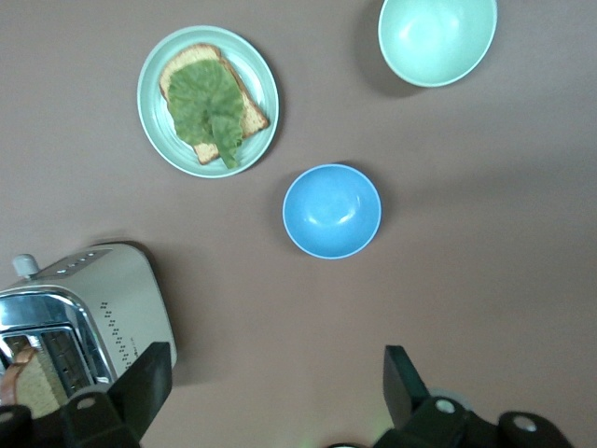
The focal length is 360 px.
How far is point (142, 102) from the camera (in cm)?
50.7
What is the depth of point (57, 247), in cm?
60.8
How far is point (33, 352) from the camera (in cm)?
44.9
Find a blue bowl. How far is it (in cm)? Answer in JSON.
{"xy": [332, 204], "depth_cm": 54.3}
